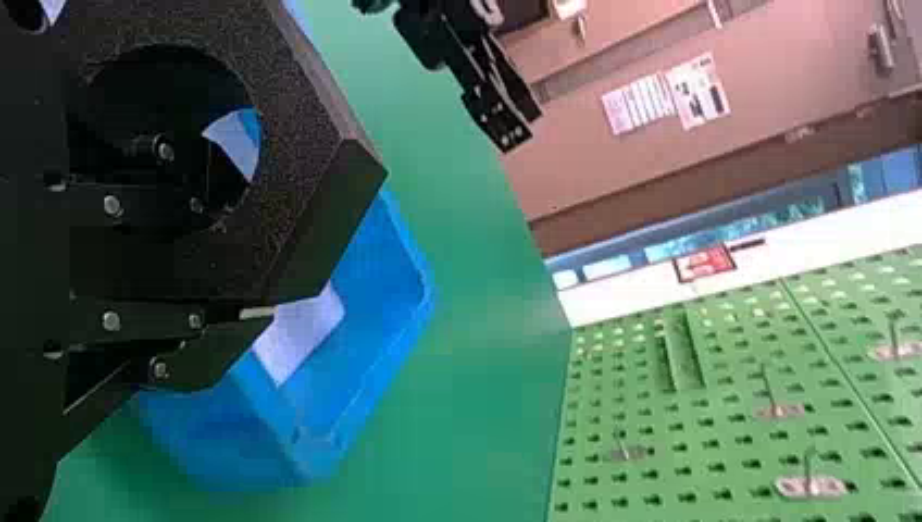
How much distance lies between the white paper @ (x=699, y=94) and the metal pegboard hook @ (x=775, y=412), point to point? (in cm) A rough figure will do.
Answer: 213 cm
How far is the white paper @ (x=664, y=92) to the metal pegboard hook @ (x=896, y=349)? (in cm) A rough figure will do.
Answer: 204 cm
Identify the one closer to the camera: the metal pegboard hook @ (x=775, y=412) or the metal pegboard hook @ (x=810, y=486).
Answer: the metal pegboard hook @ (x=810, y=486)
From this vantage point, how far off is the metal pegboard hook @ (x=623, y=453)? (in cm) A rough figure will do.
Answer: 84 cm
